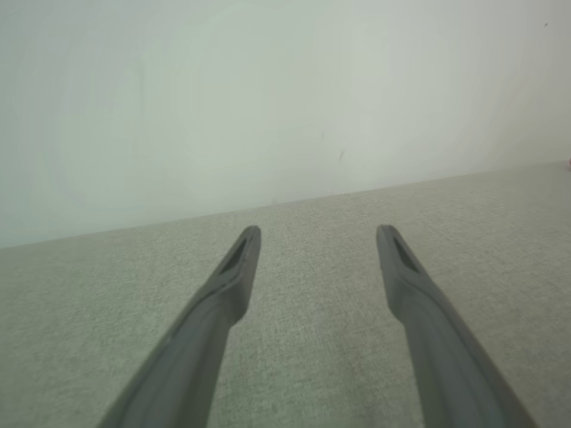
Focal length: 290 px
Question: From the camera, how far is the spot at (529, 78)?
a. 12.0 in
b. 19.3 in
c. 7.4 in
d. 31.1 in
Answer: b

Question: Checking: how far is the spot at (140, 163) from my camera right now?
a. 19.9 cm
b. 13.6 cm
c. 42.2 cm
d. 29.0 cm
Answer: c

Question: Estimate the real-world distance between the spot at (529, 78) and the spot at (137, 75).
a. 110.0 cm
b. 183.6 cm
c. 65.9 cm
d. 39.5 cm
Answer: c

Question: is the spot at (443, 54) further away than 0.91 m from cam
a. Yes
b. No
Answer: b

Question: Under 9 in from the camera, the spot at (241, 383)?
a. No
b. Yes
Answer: b

